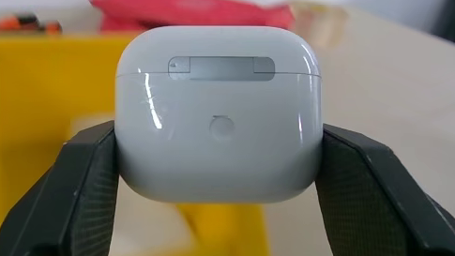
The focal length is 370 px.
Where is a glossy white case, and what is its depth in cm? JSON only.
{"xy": [216, 132], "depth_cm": 8.8}
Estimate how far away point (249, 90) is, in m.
0.088
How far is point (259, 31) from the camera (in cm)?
9.3
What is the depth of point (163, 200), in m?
0.091
